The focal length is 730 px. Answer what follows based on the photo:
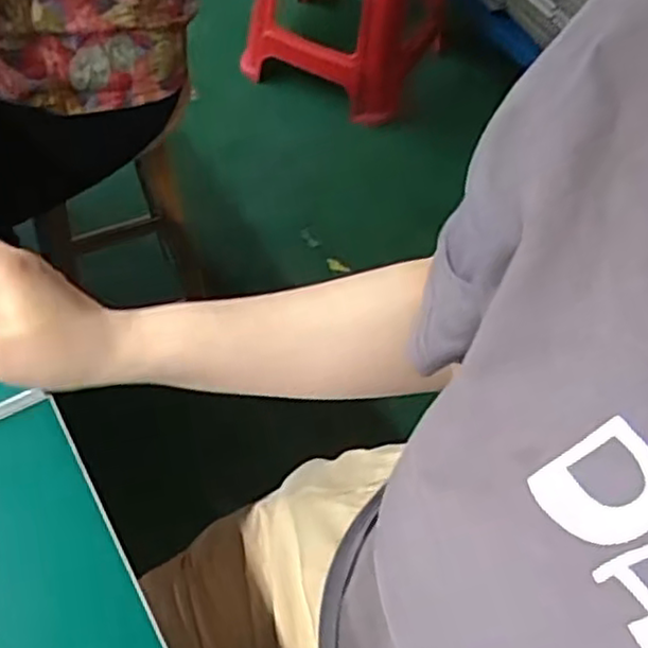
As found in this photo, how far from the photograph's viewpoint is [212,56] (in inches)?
80.31

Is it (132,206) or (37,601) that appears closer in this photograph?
(37,601)

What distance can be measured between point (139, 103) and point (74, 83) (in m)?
0.079

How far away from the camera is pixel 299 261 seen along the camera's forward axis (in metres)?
1.505

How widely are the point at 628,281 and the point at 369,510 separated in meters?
0.325

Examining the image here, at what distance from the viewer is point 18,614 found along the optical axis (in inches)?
15.26

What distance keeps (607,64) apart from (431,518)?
0.169 metres

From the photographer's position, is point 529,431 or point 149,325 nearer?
point 529,431

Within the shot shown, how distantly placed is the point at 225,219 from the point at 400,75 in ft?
1.854

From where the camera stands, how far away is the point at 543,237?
23.7 centimetres

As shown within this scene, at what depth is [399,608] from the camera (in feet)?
0.992

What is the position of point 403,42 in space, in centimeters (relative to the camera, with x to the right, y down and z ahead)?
(17.9, -64.1, 167.6)

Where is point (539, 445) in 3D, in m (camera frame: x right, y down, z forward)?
(0.070, 0.040, 0.249)

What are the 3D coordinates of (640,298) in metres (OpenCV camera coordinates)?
(0.093, -0.008, 0.226)

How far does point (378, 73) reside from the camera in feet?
5.451

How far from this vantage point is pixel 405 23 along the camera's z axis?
5.484ft

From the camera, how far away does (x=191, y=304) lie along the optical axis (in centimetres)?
42.5

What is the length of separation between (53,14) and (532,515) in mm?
641

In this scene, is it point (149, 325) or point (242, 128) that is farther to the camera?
point (242, 128)

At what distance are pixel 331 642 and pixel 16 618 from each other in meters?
0.187

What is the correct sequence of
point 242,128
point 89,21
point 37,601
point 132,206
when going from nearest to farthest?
point 37,601 → point 89,21 → point 132,206 → point 242,128

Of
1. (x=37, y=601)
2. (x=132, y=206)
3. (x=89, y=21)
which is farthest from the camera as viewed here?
(x=132, y=206)

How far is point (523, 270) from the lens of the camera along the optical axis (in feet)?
0.797
